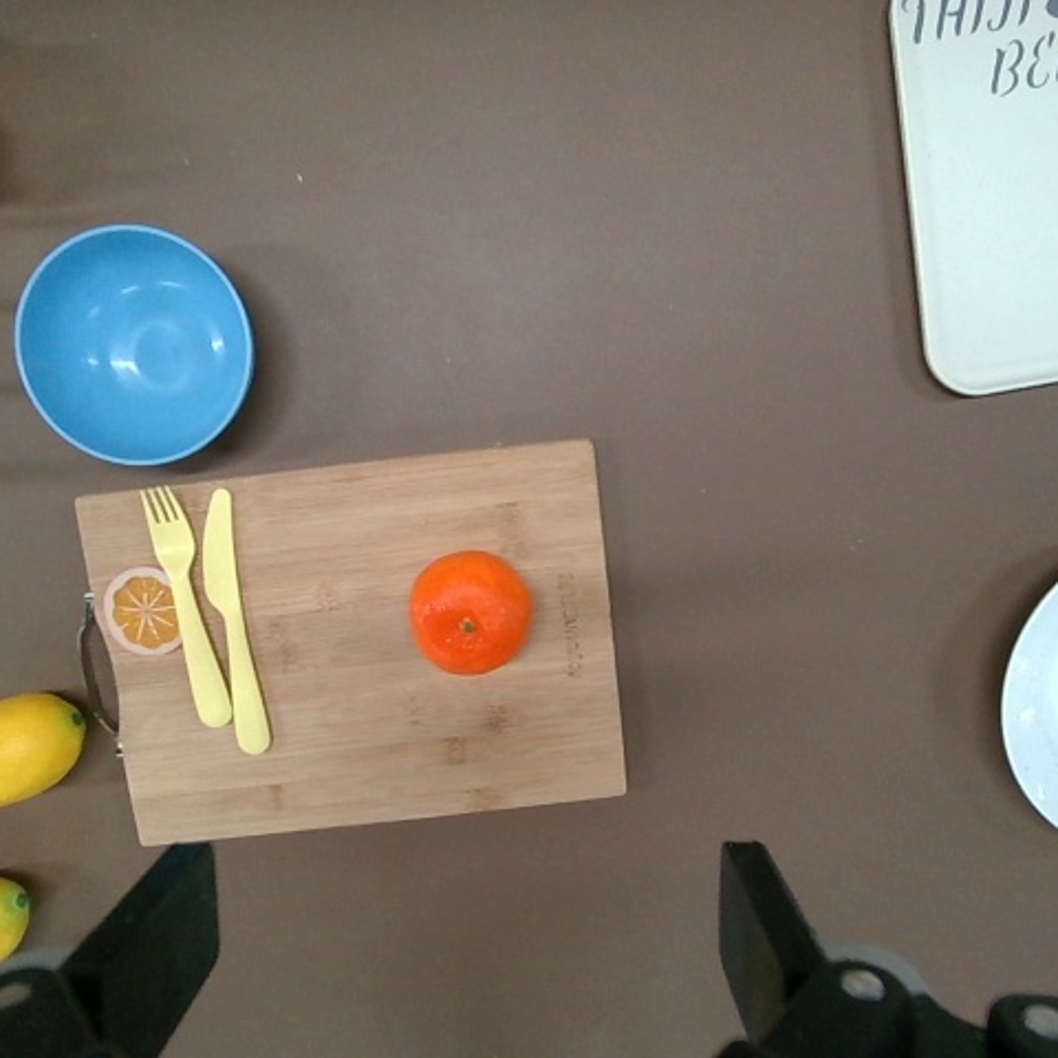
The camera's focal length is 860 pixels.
Q: Width across the orange at column 470, row 605, please.
(a) 7 centimeters (b) 14 centimeters (c) 10 centimeters
A: a
Q: What's the range from the camera to the yellow knife?
(a) 16 centimeters (b) 100 centimeters (c) 29 centimeters (d) 54 centimeters
A: d
Q: Tell me the distance from the camera to the orange at column 470, row 605.
(a) 6 centimeters (b) 12 centimeters (c) 49 centimeters (d) 25 centimeters
A: c
